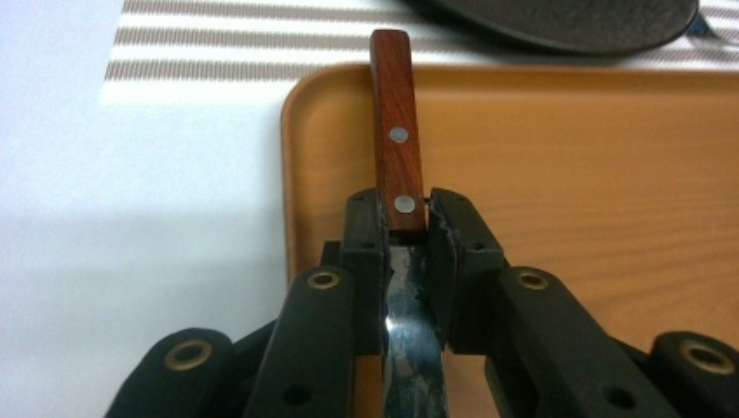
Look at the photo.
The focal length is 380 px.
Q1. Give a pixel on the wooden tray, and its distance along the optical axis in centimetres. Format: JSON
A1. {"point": [567, 175], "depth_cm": 16.7}

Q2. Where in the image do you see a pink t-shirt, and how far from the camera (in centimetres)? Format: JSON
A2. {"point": null, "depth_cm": null}

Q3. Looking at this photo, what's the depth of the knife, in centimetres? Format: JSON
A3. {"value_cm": 11.9}

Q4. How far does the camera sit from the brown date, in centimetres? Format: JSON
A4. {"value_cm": null}

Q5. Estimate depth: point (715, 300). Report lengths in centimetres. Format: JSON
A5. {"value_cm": 14.8}

